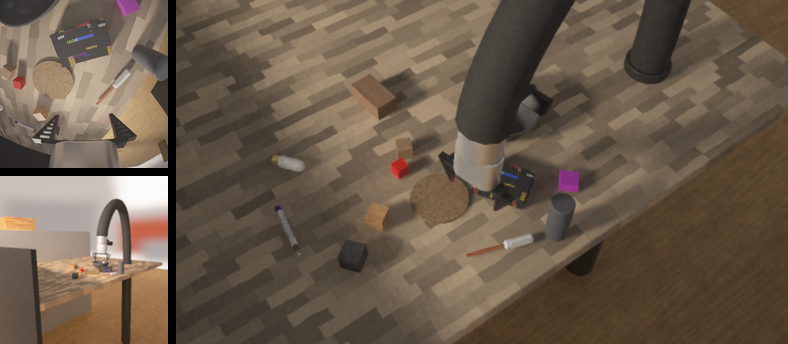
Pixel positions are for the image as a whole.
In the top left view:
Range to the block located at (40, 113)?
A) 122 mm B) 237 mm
B)

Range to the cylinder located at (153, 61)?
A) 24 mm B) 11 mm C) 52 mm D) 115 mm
D)

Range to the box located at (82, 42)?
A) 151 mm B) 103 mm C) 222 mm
A)

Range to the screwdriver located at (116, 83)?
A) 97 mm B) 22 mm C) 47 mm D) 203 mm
D)

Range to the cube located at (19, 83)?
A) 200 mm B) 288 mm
A)

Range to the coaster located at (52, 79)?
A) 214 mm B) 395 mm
A)

